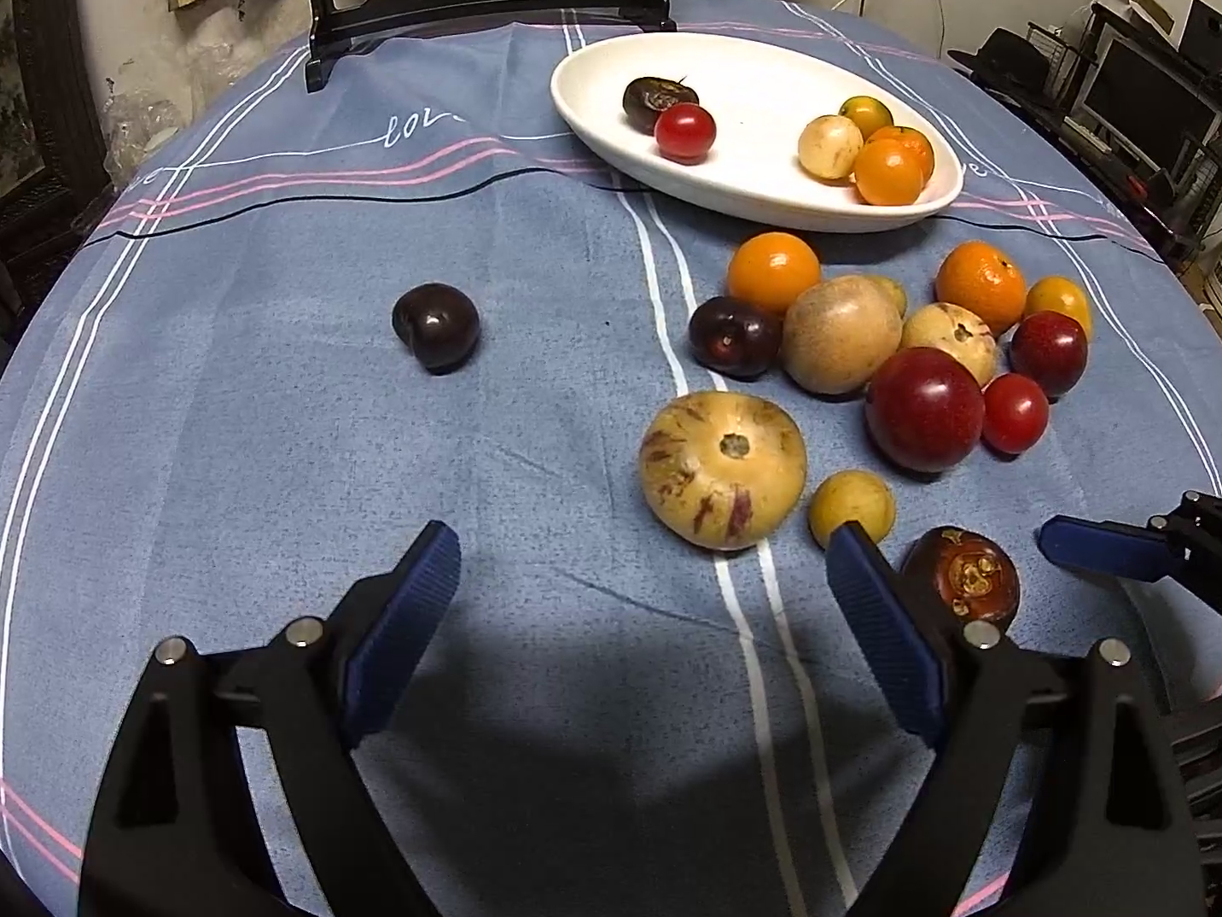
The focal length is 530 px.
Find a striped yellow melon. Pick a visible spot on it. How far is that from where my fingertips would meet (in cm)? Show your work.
Where the fingertips would meet: at (639, 519), depth ≈ 13.1 cm
Striped yellow melon: at (723, 470), depth ≈ 12.8 cm
Forward = object depth − fingertip depth = 12.8 − 13.1 = -0.3 cm
Right of the fingertips ≈ 2.1 cm
Down from the fingertips ≈ -1.3 cm
Distance = √(forward² + right² + down²) = √((-0.3)² + 2.1² + (-1.3)²) = 2.5 cm
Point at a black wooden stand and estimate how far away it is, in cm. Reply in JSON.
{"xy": [488, 4], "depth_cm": 40.5}
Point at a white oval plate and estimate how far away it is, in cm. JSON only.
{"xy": [759, 205], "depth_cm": 20.8}
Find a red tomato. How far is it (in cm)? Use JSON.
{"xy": [684, 132], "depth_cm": 24.5}
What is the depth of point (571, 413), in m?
0.17
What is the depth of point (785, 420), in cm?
13.8
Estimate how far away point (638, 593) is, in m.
0.13
